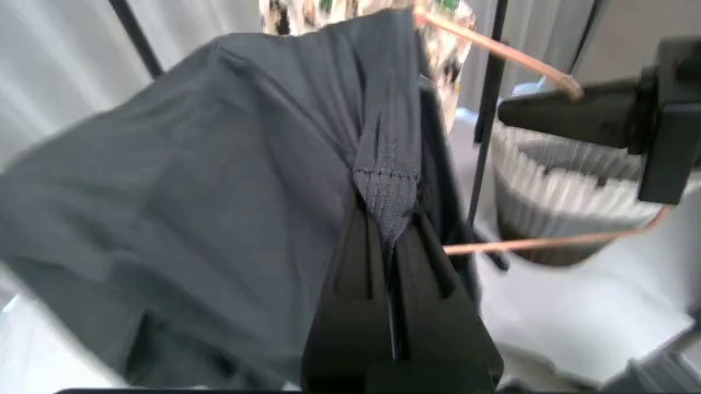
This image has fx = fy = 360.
Q: How far into the scene is the point at column 640, row 311, counting from the camera, in cm?
A: approx. 110.6 cm
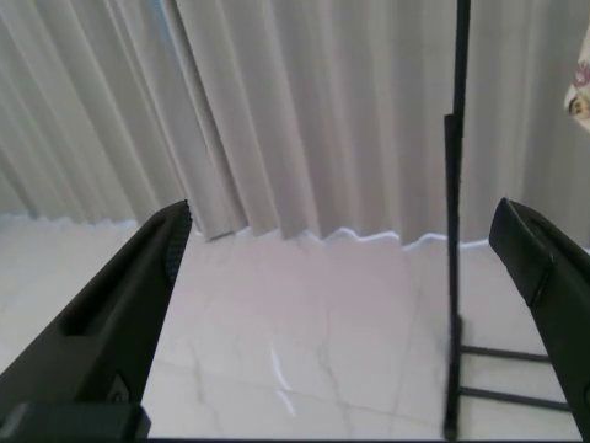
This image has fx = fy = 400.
Q: How far into the scene is the point at column 9, row 96, counting from the camera, in cm?
A: approx. 204.3 cm
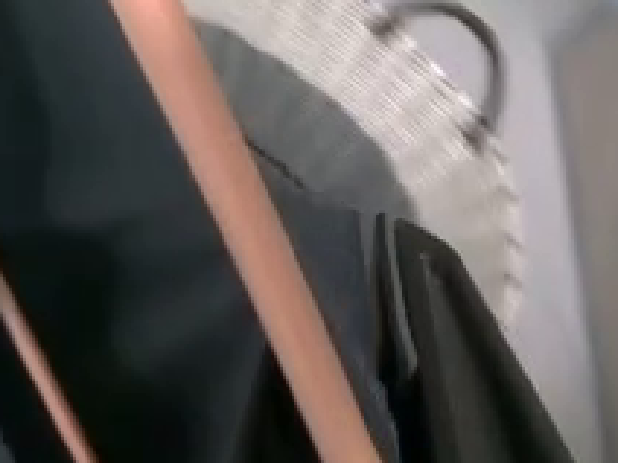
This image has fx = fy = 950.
Q: How far into the scene is the point at column 607, row 444, counting from the camera, in cm?
A: approx. 142.4 cm
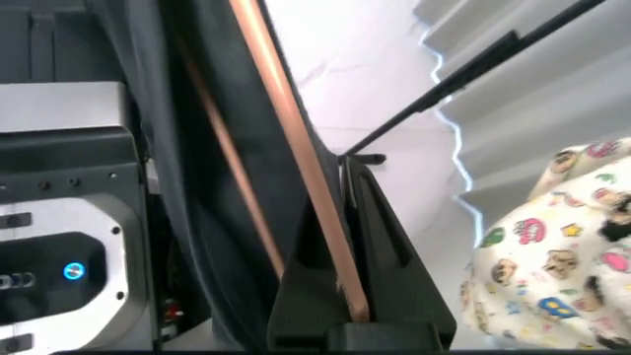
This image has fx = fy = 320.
Q: How far into the scene is the point at column 315, row 113, counting from the camera, in cm?
A: approx. 125.8 cm
